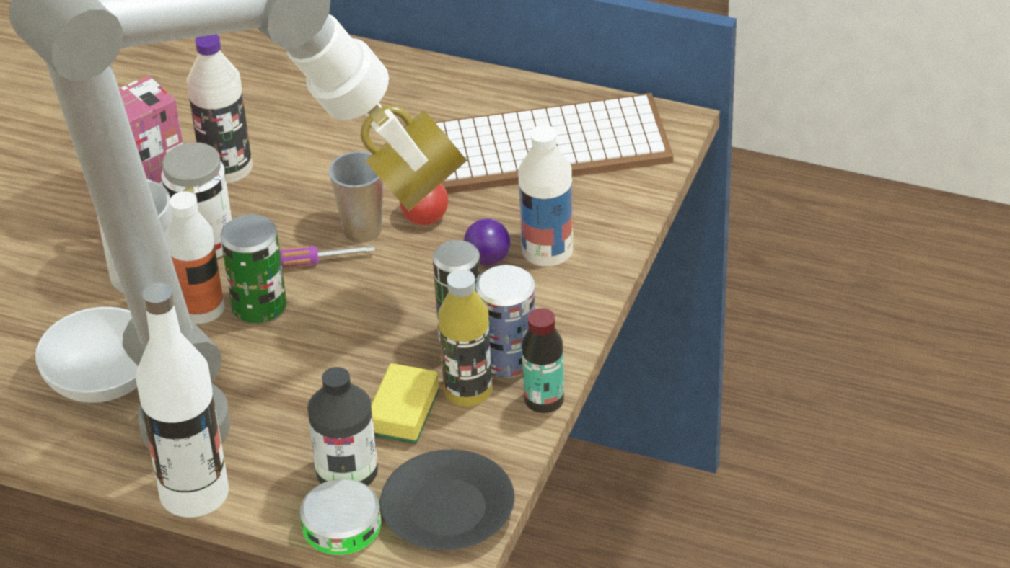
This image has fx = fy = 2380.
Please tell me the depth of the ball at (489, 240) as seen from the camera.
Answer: ~2.83 meters
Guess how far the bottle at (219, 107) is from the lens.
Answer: ~2.91 meters
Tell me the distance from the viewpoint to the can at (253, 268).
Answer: ~2.74 meters
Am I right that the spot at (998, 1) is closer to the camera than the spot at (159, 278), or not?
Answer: no
